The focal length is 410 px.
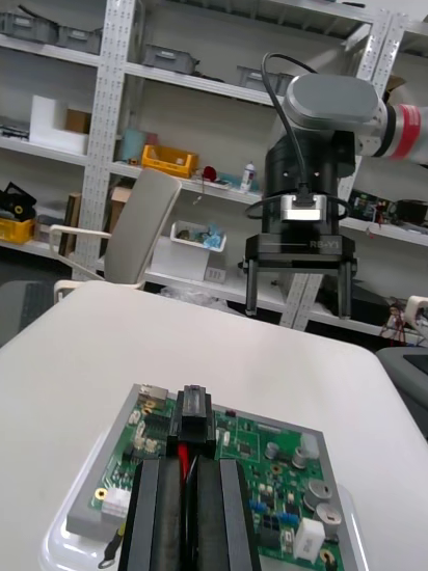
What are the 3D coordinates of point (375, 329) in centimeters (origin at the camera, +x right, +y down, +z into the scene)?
(115.0, 31.6, 293.8)

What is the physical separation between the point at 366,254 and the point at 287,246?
2.907 meters

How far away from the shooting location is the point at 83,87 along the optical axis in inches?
114.39

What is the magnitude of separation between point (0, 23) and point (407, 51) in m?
2.650

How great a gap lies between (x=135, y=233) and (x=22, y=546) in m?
1.029

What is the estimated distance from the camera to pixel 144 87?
2.994 m

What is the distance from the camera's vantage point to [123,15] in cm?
238.1

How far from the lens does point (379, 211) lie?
264.5 centimetres

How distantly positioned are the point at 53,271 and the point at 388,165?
8.519ft

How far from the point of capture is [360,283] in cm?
319.6

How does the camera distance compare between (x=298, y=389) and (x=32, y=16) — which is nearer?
(x=298, y=389)

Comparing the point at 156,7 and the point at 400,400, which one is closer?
the point at 400,400

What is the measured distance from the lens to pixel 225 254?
3168mm

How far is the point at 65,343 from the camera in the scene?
2.424 feet

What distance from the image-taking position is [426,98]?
2.867 metres

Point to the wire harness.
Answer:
(190, 415)

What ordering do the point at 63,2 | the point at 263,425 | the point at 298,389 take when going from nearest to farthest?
the point at 263,425, the point at 298,389, the point at 63,2

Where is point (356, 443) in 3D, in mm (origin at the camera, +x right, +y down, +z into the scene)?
(231, 257, 663)
